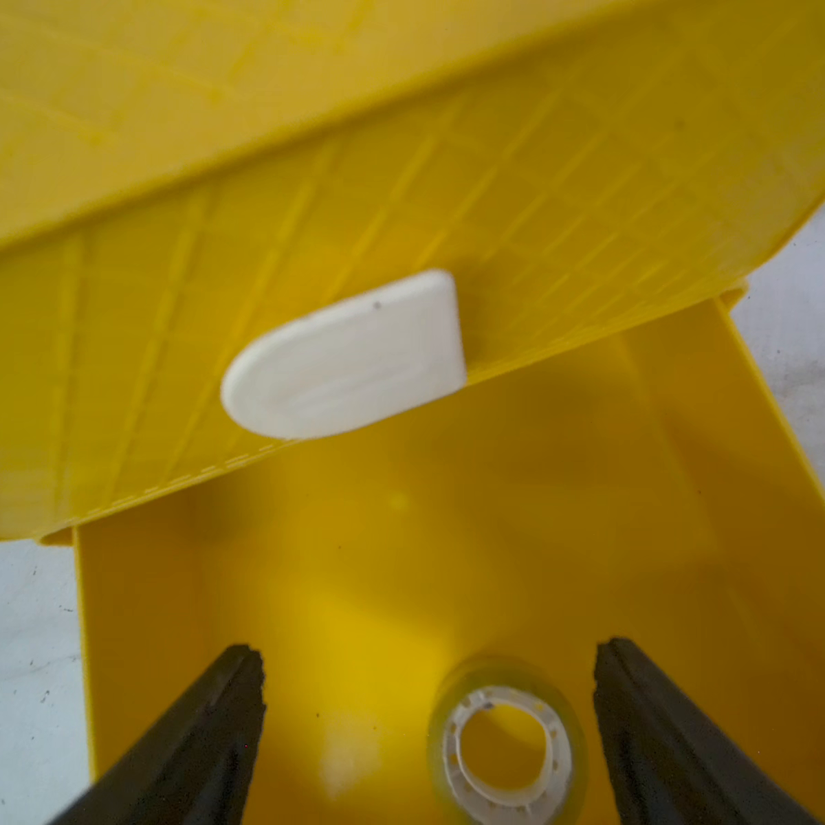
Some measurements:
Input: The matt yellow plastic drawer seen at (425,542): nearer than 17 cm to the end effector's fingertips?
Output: Yes.
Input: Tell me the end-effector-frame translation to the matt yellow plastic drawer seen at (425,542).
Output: Left 0.1 cm, down 2.9 cm, forward 6.6 cm.
